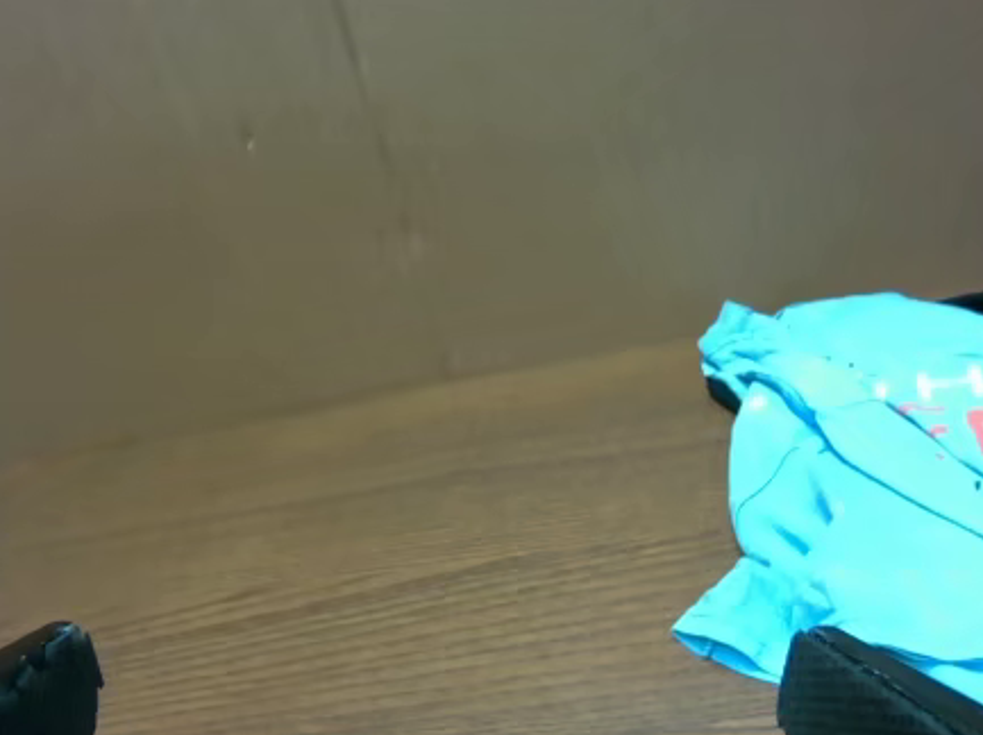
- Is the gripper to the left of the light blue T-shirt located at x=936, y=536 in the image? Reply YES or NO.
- YES
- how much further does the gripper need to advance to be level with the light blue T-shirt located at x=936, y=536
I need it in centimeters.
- 16.9cm
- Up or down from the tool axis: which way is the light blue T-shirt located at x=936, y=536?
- down
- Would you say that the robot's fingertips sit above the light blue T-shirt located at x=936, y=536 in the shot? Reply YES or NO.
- NO
